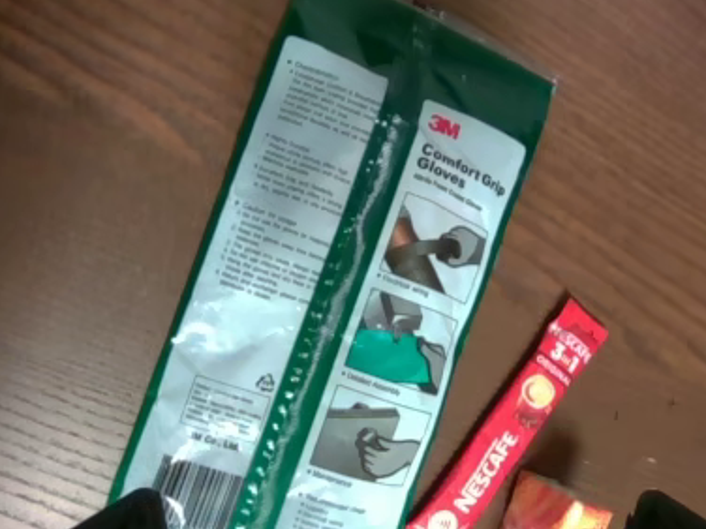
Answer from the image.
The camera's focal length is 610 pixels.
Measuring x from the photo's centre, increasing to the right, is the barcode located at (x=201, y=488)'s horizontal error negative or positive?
negative
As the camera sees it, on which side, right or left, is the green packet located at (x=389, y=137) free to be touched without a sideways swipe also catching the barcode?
right
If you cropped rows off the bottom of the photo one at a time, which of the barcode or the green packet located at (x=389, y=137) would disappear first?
the barcode
